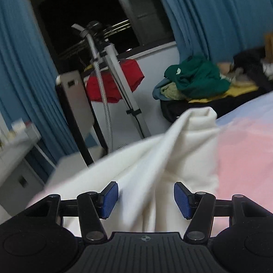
- the point at <144, 17> behind the point at <198, 99> (depth): 0.32 meters
- the point at <90, 7> behind the point at <231, 11> (depth): 0.31 meters
- the point at <146, 108> observed depth: 1.71 meters
- depth to the point at <6, 104>: 1.64 meters
